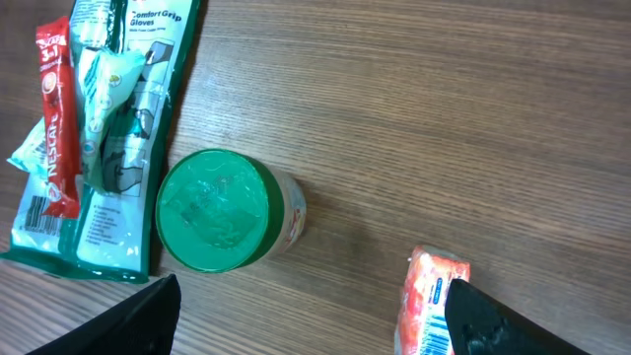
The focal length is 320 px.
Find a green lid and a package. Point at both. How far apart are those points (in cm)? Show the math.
Green lid: at (220, 207), depth ~ 16.7 cm
Package: at (421, 335), depth ~ 16.6 cm
Gap in the image plane ~ 12.4 cm
Depth gap = 16.7 - 16.6 = 0.1 cm
Straight-line distance = sqrt(gap in the image plane**2 + depth gap**2) = sqrt(12.4**2 + 0.1**2) = 12.4 cm
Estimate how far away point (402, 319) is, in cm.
18.0
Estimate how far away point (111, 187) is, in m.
0.262
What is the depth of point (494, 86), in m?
0.223
